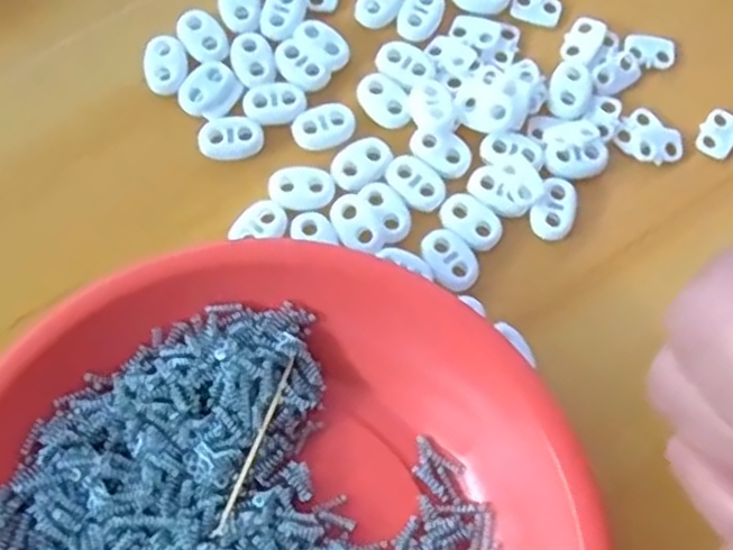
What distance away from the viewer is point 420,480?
261mm

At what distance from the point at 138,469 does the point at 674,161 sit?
21.0 centimetres

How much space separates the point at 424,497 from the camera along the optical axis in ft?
0.85

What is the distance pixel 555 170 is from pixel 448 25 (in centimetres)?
6.9

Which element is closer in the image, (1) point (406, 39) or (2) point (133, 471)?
(2) point (133, 471)

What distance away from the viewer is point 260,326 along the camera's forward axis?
259mm

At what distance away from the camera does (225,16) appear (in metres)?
0.30

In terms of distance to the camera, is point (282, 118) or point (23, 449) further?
point (282, 118)

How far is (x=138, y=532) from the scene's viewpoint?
24.4cm

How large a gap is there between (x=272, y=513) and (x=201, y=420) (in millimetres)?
35

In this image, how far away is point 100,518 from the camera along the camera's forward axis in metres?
0.24

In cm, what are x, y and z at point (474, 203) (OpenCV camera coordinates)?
(3.7, -2.5, 28.6)

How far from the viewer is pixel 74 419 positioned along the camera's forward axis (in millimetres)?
249

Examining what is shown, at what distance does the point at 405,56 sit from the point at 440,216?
0.203 ft

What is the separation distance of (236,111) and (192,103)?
0.02 metres

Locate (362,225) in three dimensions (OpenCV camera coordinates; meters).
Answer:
(-0.002, -0.017, 0.281)

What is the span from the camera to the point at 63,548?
0.786 feet

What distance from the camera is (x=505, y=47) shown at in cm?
30.7

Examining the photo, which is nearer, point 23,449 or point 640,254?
point 23,449

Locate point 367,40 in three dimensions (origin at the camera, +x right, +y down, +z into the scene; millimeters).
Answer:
(0, -86, 306)

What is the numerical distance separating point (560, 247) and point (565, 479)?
3.29 inches
